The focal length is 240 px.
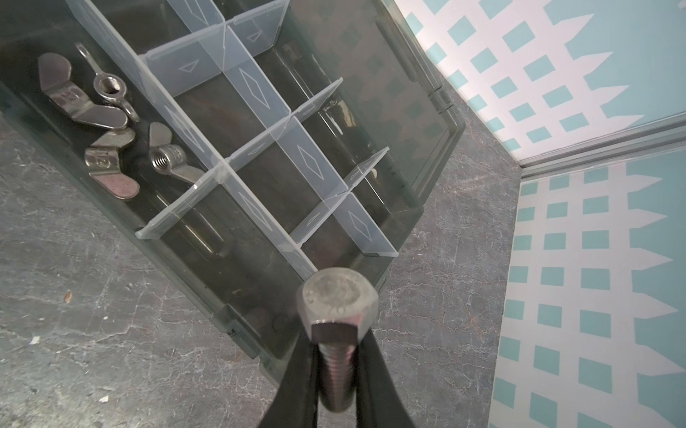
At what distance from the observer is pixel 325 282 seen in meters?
0.074

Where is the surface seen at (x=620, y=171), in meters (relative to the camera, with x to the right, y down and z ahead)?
(0.462, -0.050, 0.390)

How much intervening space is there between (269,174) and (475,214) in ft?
1.063

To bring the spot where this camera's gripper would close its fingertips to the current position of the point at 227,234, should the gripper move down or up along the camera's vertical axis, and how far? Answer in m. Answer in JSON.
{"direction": "up", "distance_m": 0.026}

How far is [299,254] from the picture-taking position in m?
0.174

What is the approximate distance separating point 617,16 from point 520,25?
99mm

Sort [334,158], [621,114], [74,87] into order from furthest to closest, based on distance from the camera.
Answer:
[621,114], [334,158], [74,87]

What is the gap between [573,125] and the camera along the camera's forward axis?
41.5cm

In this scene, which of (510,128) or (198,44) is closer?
(198,44)

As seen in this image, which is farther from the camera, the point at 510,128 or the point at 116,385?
the point at 510,128

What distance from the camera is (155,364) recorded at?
0.170 m

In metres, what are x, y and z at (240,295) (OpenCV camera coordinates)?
(-0.081, 0.071, 0.201)

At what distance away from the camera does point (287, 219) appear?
0.229 metres

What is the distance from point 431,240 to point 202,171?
27.8 cm

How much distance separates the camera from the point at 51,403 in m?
0.145

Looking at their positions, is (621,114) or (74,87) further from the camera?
(621,114)

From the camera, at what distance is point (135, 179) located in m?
0.178

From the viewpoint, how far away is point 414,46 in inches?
13.86

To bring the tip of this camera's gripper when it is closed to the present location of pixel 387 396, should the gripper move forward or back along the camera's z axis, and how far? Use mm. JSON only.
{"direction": "back", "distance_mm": 40}

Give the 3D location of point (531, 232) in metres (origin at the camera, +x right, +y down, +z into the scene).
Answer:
(0.368, 0.049, 0.454)

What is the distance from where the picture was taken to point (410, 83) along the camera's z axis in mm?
346

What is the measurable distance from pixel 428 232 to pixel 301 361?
11.49 inches

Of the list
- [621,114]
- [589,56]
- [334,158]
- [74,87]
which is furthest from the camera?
[621,114]

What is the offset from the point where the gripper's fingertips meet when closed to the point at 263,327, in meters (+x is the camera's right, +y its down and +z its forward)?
(-0.061, 0.049, 0.111)

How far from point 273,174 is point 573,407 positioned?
454mm

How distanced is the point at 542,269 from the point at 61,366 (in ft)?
1.908

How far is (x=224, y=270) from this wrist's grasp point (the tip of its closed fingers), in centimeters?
13.9
